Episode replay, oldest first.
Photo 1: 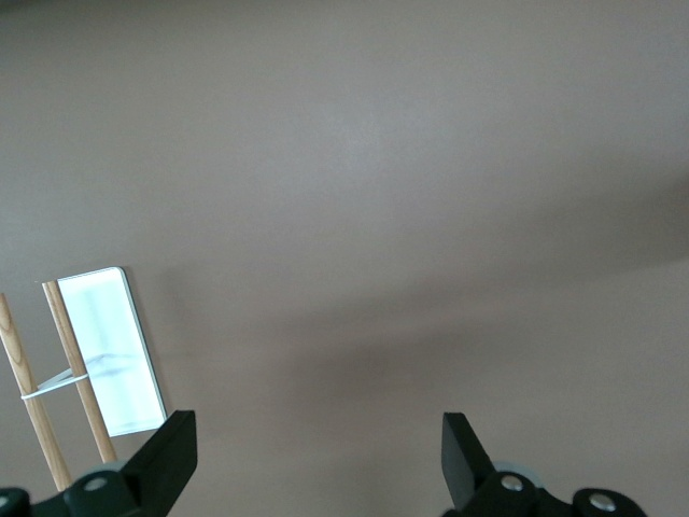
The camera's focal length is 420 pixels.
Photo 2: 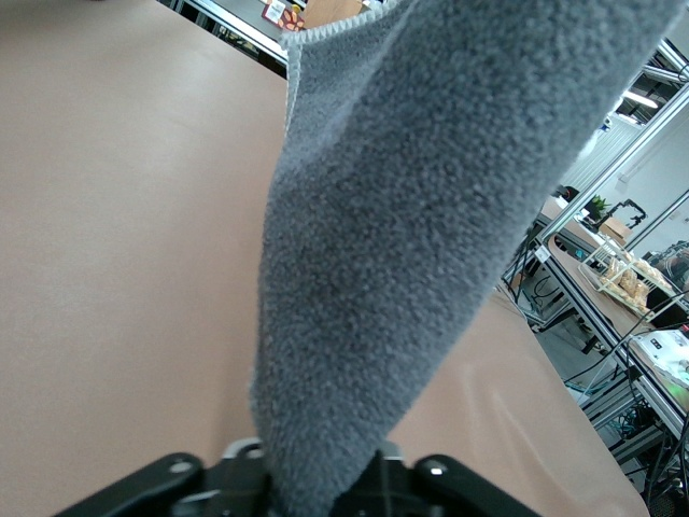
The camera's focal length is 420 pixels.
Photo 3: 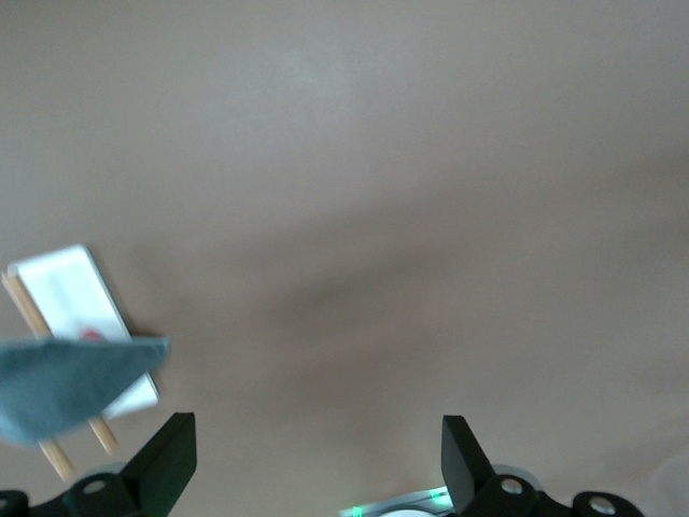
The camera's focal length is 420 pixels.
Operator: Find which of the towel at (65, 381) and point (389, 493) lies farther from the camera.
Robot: Point (389, 493)
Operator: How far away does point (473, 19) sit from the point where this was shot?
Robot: Around 47.4 centimeters
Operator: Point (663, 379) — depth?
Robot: Around 62.9 centimeters
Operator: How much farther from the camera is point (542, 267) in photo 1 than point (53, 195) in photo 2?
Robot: 10.5 centimeters
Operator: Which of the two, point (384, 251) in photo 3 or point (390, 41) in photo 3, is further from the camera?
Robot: Point (384, 251) in photo 3
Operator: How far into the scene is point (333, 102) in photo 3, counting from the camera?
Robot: Around 49.4 centimeters
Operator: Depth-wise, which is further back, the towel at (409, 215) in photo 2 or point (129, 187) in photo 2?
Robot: Point (129, 187) in photo 2
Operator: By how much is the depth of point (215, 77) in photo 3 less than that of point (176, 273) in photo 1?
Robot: 8.7 centimeters
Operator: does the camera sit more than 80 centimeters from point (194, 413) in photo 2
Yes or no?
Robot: No
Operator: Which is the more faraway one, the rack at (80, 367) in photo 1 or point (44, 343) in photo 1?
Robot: Point (44, 343) in photo 1
